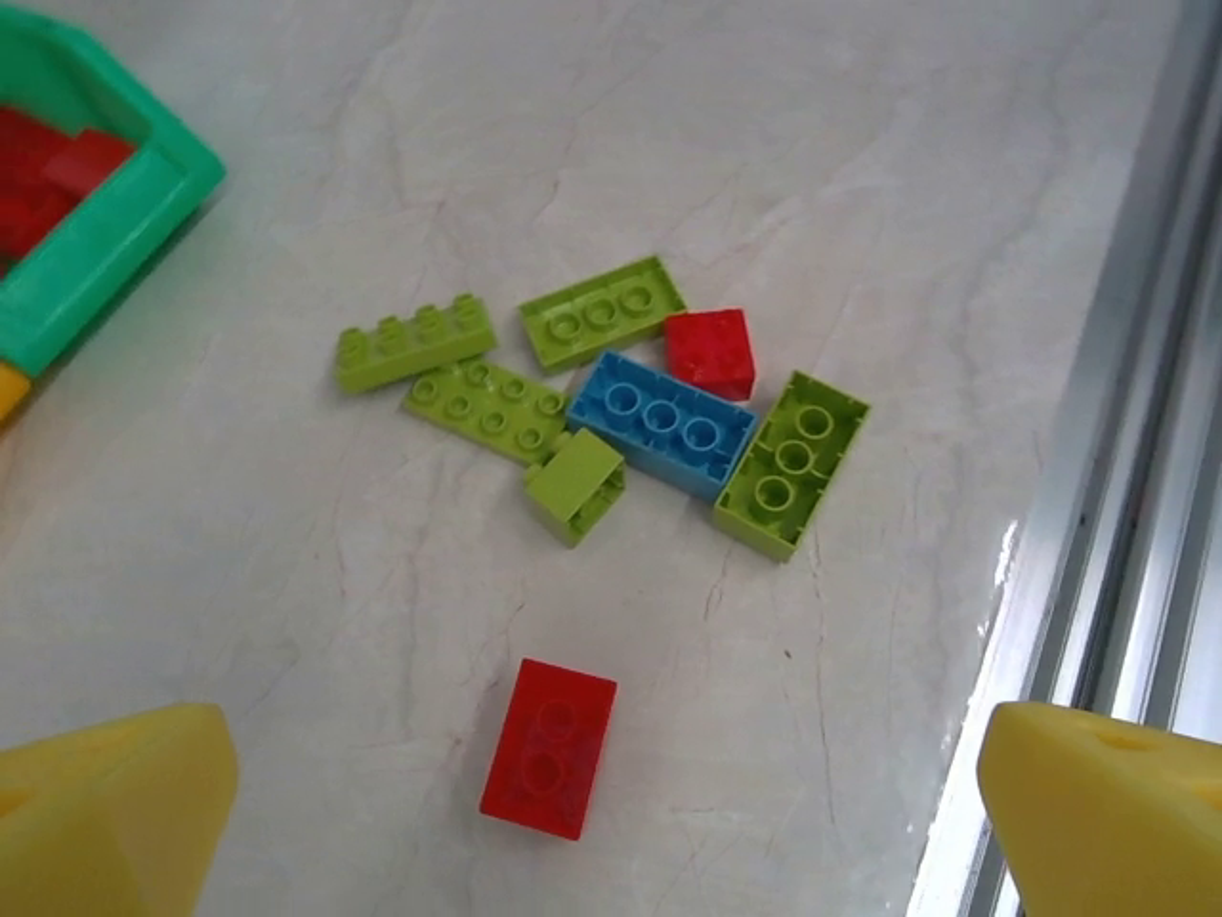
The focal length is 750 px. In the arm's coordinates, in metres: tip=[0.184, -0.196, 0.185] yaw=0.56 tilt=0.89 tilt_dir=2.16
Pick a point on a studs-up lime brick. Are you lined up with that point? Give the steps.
Studs-up lime brick: at (401, 348)
Where the gripper would land, going straight down: (629, 786)
Offset right in the picture ~ -0.084 m
Offset up in the picture ~ 0.159 m
Picture right, in the arm's axes = (cos(yaw), sin(yaw)) = (cos(0.56), sin(0.56)) = (0.847, 0.531)
Picture up, in the arm's axes = (-sin(yaw), cos(yaw)) = (-0.531, 0.847)
Move = offset right * picture right + offset up * picture up = -0.084 * (0.847, 0.531) + 0.159 * (-0.531, 0.847) = (-0.156, 0.090) m
Goal = tip + move = (0.184, -0.196) + (-0.156, 0.090) = (0.028, -0.106) m
Length of the move = sqrt((-0.156)**2 + 0.090**2) = 0.180 m
Lined up (within 0.02 m)? 0.180 >= 0.02, so no
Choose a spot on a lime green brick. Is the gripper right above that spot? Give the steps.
Lime green brick: at (575, 488)
Where the gripper would land, going straight down: (629, 786)
Offset right in the picture ~ -0.015 m
Offset up in the picture ~ 0.093 m
Picture right, in the arm's axes = (cos(yaw), sin(yaw)) = (cos(0.56), sin(0.56)) = (0.847, 0.531)
Picture up, in the arm's axes = (-sin(yaw), cos(yaw)) = (-0.531, 0.847)
Move = offset right * picture right + offset up * picture up = -0.015 * (0.847, 0.531) + 0.093 * (-0.531, 0.847) = (-0.062, 0.071) m
Goal = tip + move = (0.184, -0.196) + (-0.062, 0.071) = (0.122, -0.125) m
Length of the move = sqrt((-0.062)**2 + 0.071**2) = 0.094 m
Lined up (within 0.02 m)? 0.094 >= 0.02, so no
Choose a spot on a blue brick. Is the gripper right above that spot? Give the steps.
Blue brick: at (676, 430)
Where the gripper would land, going straight down: (629, 786)
Offset right in the picture ~ 0.022 m
Offset up in the picture ~ 0.122 m
Picture right, in the arm's axes = (cos(yaw), sin(yaw)) = (cos(0.56), sin(0.56)) = (0.847, 0.531)
Picture up, in the arm's axes = (-sin(yaw), cos(yaw)) = (-0.531, 0.847)
Move = offset right * picture right + offset up * picture up = 0.022 * (0.847, 0.531) + 0.122 * (-0.531, 0.847) = (-0.046, 0.115) m
Goal = tip + move = (0.184, -0.196) + (-0.046, 0.115) = (0.138, -0.081) m
Length of the move = sqrt((-0.046)**2 + 0.115**2) = 0.124 m
Lined up (within 0.02 m)? 0.124 >= 0.02, so no
